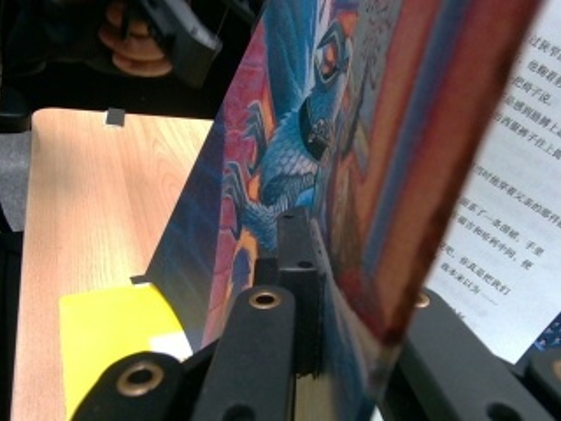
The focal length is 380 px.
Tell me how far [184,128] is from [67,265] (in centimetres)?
27.2

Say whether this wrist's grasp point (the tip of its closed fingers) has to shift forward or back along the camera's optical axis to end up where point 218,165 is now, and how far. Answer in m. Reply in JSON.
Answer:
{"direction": "forward", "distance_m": 0.071}

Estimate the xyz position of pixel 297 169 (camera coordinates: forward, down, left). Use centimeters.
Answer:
(14.0, -1.5, -0.6)

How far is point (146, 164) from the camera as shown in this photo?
1.377 feet

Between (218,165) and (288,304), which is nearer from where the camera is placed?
(288,304)

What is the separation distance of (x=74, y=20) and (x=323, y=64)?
0.206 m

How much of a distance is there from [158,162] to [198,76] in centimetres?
22.6

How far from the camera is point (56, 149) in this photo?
15.56 inches

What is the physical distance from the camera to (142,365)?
2.41 inches

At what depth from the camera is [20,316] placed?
24.4 cm

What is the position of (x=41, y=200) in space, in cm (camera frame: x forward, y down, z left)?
(33.1, -0.8, 20.7)

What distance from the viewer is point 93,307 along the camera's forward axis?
207mm

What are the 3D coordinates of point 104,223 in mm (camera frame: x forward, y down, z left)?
(330, 11, 152)

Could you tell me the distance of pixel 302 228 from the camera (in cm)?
11.1

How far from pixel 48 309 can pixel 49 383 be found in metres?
0.053

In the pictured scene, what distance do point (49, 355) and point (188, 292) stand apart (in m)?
0.103

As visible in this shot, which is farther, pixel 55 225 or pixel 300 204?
pixel 55 225

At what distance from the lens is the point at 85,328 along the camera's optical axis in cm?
19.6

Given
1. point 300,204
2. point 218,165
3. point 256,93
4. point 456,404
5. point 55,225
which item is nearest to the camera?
point 456,404

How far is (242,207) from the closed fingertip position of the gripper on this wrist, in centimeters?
6.5

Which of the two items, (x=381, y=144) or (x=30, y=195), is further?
(x=30, y=195)

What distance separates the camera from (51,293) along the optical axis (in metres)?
0.262

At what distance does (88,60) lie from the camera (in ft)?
0.883

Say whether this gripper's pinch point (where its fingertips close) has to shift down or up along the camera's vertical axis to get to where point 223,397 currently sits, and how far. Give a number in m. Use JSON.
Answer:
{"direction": "down", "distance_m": 0.018}

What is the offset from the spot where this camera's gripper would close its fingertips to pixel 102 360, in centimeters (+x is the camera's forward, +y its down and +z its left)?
(7.2, 6.6, 9.6)

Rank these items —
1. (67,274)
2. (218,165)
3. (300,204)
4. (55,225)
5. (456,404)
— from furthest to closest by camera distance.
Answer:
(55,225)
(67,274)
(218,165)
(300,204)
(456,404)

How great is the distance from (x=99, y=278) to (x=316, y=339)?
24.5cm
